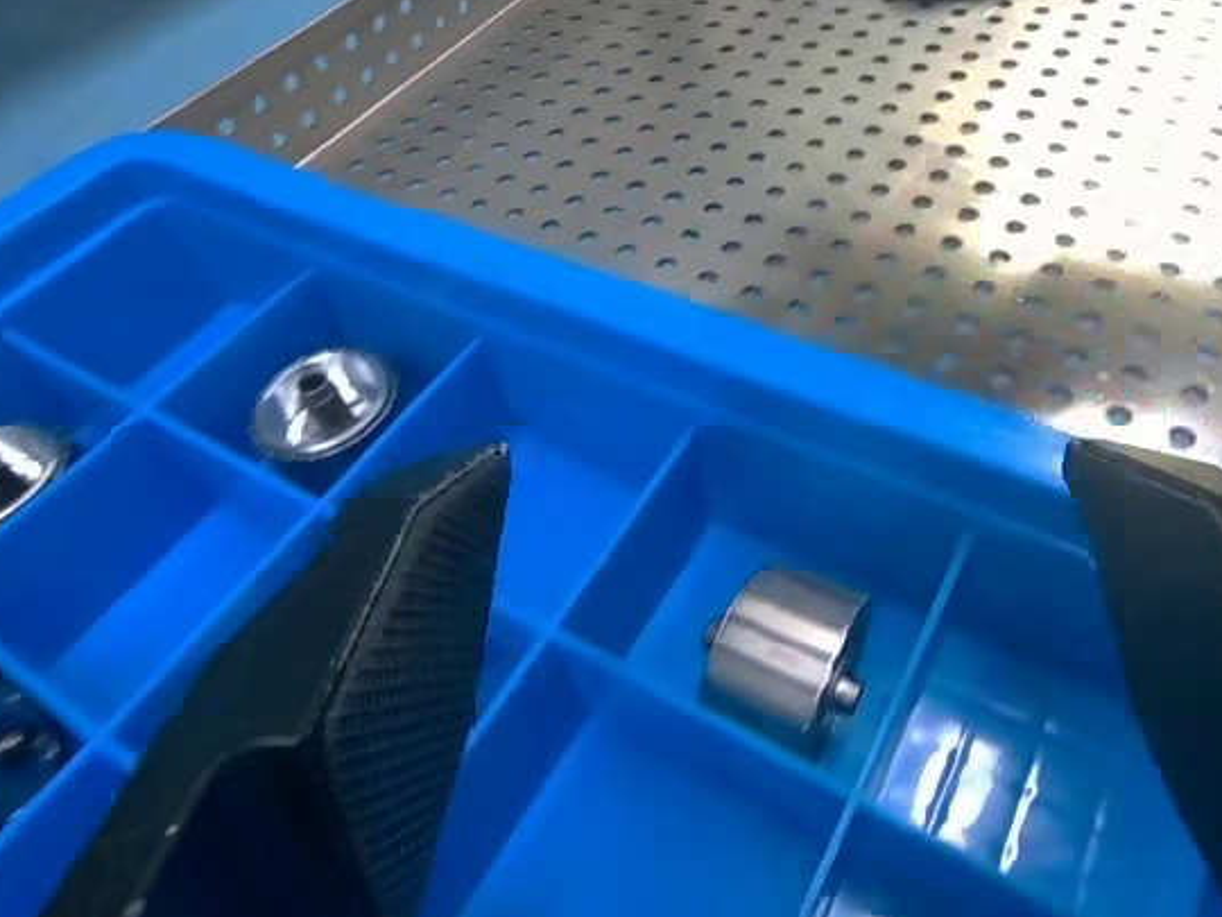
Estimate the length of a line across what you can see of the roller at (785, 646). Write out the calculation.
Actual span ≈ 2.7 cm
Edge pixels: (725, 613), (863, 690)
Span in pixels = sqrt((863 - 725)^2 + (690 - 613)^2) = 158 px
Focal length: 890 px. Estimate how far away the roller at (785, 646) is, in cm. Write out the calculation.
Distance = focal length * actual span / span in pixels = 890 * 2.7 / 158 = 15.2 cm
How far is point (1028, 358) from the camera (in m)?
0.239
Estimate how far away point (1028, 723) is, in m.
0.165
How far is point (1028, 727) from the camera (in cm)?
16.4
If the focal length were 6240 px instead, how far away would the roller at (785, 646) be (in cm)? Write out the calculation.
Distance = focal length * actual span / span in pixels = 6240 * 2.7 / 158 = 106.6 cm
